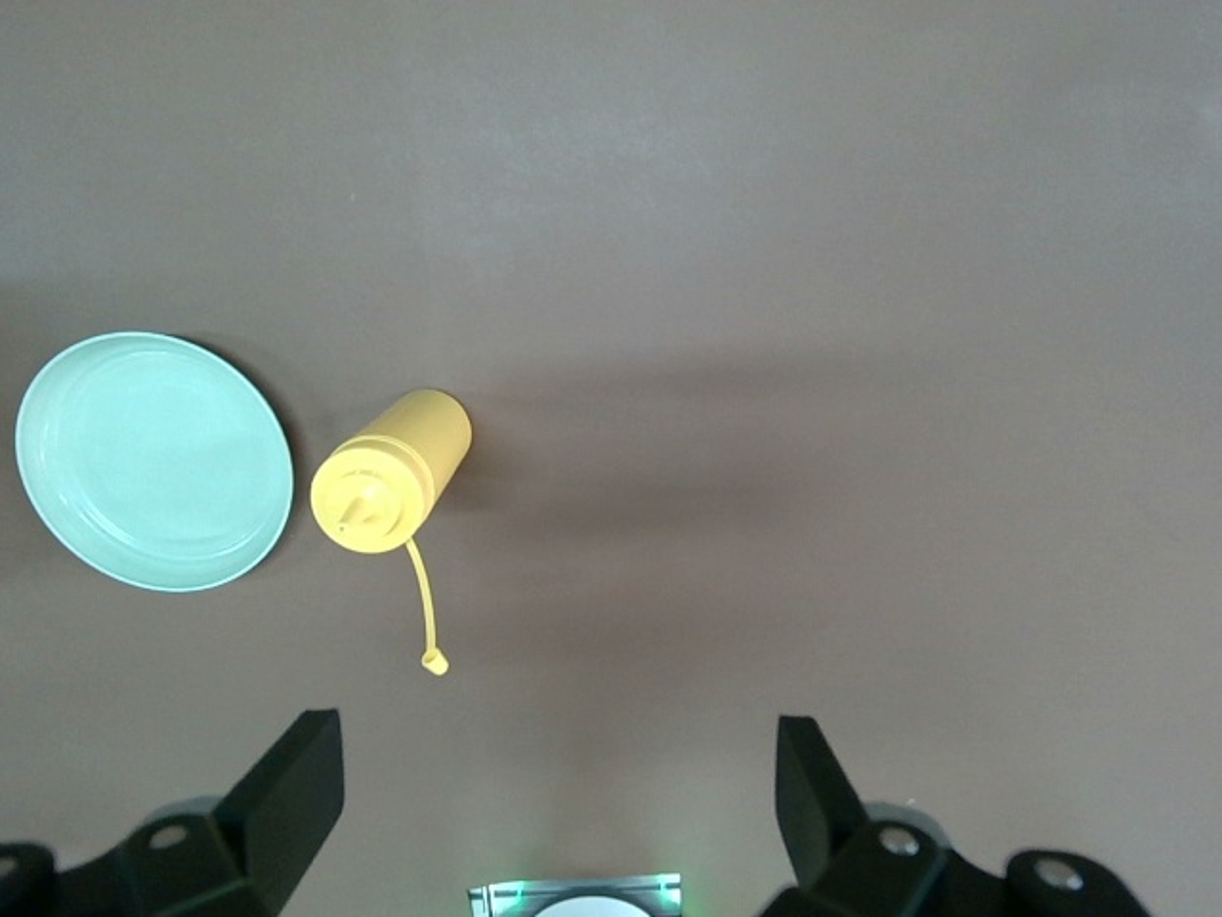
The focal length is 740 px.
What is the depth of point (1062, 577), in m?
0.605
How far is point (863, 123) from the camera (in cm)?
50.5
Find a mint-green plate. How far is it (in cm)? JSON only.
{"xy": [155, 463], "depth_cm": 55.8}
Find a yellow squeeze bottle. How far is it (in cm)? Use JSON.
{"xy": [375, 491], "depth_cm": 39.5}
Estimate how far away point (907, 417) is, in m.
0.564
